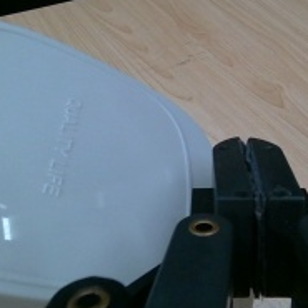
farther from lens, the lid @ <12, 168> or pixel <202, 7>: pixel <202, 7>
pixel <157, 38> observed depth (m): 0.360
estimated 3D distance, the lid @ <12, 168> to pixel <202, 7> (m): 0.357
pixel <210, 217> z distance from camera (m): 0.072
